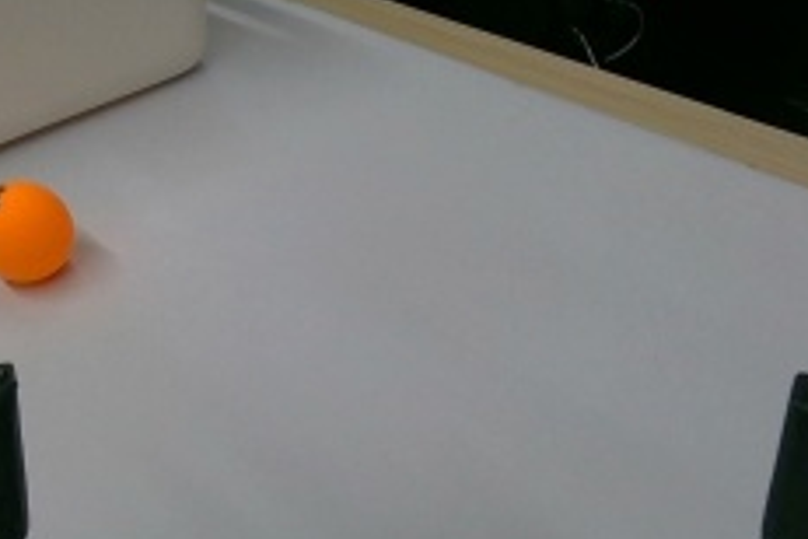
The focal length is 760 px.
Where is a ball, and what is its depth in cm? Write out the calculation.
Pixel: (19, 229)
Opposite edges: (22, 180), (22, 285)
Span in pixels = 285 - 180 = 105 px
Real span ≈ 4.1 cm
Distance from the camera = focal length × real span / span in pixels = 760 × 4.1 / 105 = 29.7 cm
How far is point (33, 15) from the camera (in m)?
0.366
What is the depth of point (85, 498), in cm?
23.5
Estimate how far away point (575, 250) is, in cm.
32.1
